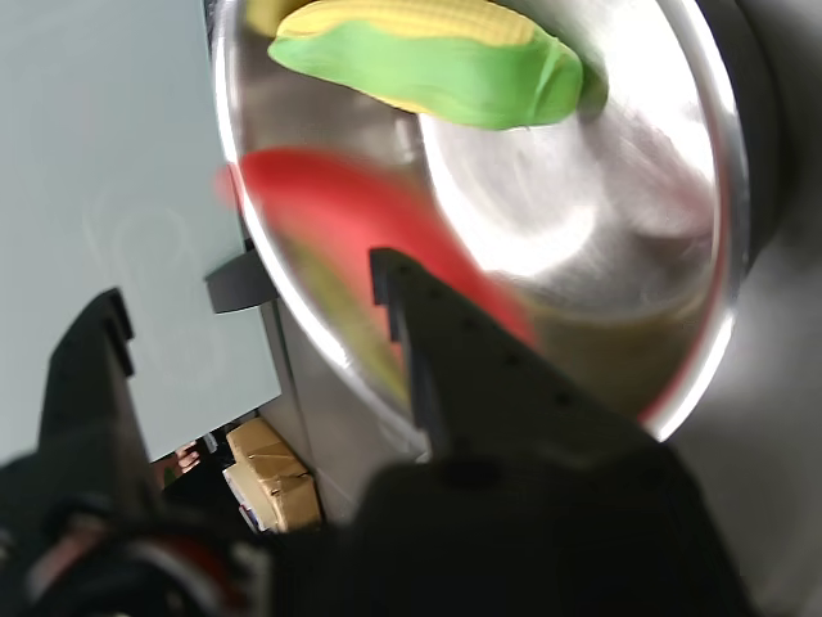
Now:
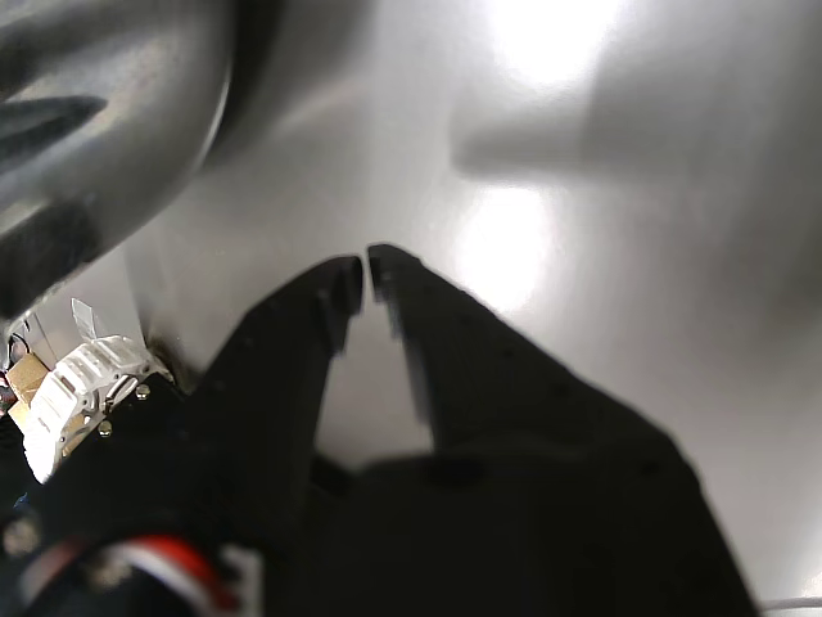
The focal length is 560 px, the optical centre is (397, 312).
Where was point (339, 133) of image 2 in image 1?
[800, 316]
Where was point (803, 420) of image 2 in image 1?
out of view
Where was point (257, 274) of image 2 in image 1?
hidden
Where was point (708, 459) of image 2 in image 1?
out of view
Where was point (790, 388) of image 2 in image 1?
out of view
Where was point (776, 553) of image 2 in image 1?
out of view
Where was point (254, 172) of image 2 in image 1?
hidden
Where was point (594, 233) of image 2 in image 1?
out of view
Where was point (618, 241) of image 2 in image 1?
out of view
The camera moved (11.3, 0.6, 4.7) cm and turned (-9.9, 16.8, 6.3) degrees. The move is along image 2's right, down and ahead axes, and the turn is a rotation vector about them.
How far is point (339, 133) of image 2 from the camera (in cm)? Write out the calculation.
Match in image 1: (800, 316)
Lens distortion: too large to triangulate
Depth by eye ≈ 14.8 cm
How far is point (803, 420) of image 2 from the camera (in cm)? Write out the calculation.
Match in image 1: out of view, so can't triangulate
Depth by eye ≈ 11.3 cm
